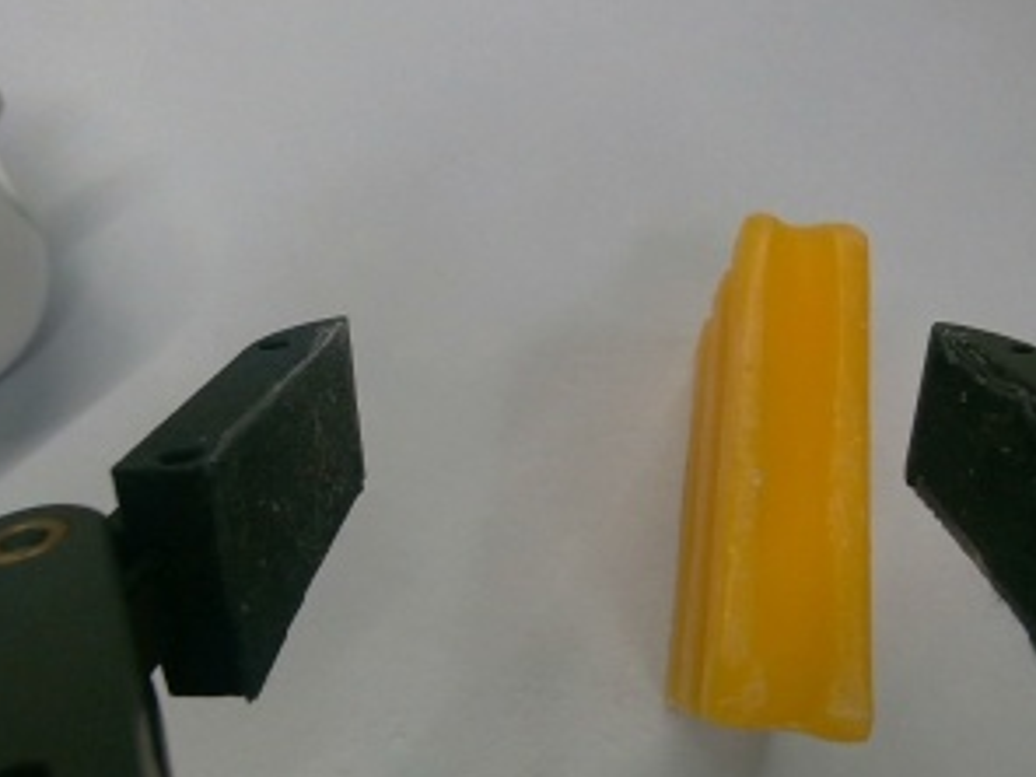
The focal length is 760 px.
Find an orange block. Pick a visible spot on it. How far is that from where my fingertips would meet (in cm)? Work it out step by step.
Where the fingertips would meet: pixel (621, 352), depth ≈ 10.8 cm
Orange block: pixel (771, 645), depth ≈ 14.1 cm
Forward = object depth − fingertip depth = 14.1 − 10.8 = 3.3 cm
Right of the fingertips ≈ 2.9 cm
Down from the fingertips ≈ 5.3 cm
Distance = √(forward² + right² + down²) = √(3.3² + 2.9² + 5.3²) = 6.9 cm
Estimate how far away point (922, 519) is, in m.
0.22
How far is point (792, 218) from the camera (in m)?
0.25
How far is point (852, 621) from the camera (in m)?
0.14
